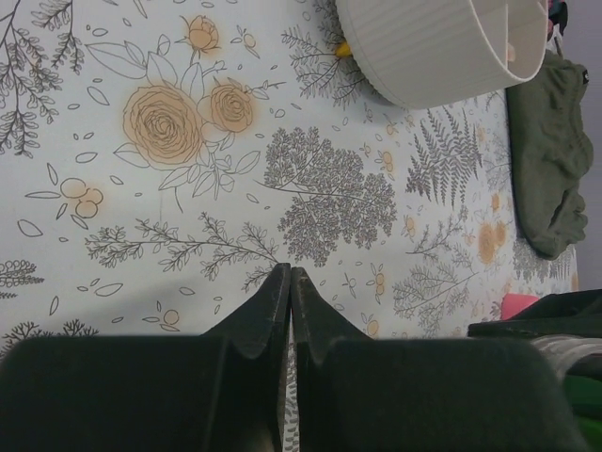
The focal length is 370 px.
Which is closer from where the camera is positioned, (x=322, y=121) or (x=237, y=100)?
(x=237, y=100)

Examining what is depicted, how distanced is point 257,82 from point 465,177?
260 millimetres

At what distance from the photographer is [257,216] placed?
21.1 cm

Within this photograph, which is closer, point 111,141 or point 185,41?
point 111,141

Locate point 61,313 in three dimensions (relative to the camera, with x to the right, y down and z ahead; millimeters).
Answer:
(-94, 34, 148)

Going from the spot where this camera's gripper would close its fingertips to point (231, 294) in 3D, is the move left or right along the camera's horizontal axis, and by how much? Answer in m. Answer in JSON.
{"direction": "left", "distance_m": 0.032}

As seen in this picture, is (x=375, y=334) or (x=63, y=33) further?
(x=375, y=334)

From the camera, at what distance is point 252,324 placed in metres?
0.09

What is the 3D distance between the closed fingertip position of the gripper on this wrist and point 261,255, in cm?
6.5

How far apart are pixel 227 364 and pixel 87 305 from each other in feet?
0.46

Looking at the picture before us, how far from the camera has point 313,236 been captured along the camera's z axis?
239 millimetres

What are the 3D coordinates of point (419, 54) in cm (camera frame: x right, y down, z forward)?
(7.5, -10.4, 21.8)

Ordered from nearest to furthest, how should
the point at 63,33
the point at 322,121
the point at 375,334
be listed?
the point at 63,33 → the point at 322,121 → the point at 375,334

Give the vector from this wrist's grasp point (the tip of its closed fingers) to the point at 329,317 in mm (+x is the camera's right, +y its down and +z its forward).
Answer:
(10, 4, -58)

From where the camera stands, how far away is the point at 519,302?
0.42 meters

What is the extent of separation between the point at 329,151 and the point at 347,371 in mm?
227

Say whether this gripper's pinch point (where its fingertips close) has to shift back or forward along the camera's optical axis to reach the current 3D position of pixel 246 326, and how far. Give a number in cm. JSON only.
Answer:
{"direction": "back", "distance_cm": 6.4}

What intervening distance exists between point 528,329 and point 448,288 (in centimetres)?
22.7

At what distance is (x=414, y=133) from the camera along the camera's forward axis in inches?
12.61

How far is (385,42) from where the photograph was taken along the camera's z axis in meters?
0.22

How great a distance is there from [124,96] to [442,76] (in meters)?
0.18

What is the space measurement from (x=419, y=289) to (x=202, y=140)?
0.22 meters

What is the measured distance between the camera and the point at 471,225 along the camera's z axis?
38.6 cm

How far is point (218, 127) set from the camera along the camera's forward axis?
0.20m

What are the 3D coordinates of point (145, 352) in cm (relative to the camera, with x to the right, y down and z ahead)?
(-1.3, 1.1, 3.3)

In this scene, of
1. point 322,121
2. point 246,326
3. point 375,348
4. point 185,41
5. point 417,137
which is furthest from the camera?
point 417,137

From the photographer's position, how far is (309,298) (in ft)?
0.35
